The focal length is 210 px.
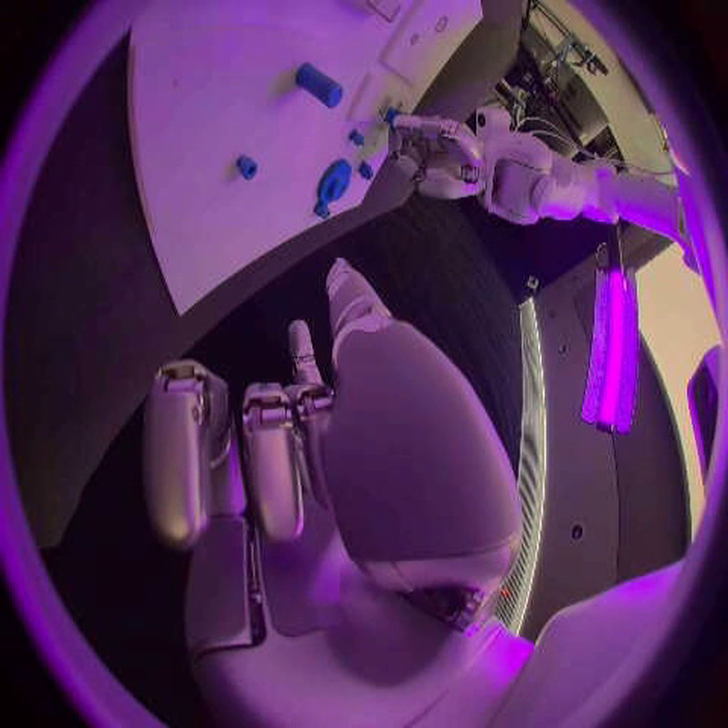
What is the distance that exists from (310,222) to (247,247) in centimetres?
12.5

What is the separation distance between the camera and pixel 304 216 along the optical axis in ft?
0.904

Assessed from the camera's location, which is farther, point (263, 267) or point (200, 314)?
point (263, 267)

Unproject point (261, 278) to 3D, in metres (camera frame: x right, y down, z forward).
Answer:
(-0.169, -0.118, 0.318)

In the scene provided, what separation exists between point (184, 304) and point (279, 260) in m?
0.188

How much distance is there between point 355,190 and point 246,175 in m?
0.284

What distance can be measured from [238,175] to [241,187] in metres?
0.015

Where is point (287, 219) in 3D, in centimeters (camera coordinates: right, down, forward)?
(-10.0, -16.1, 24.7)

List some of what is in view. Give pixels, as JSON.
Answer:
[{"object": "board", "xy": [228, 91]}]

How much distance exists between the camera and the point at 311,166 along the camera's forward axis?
200mm

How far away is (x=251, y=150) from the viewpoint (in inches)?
4.57

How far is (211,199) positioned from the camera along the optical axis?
0.120 meters

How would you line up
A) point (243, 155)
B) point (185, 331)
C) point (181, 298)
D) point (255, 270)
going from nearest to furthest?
point (243, 155)
point (181, 298)
point (185, 331)
point (255, 270)

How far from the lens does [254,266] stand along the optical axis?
10.86 inches

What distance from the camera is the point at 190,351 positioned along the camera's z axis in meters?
0.243

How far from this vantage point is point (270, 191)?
0.178 m

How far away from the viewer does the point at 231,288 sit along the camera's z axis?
10.30 inches

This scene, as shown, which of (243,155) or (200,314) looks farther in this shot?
(200,314)
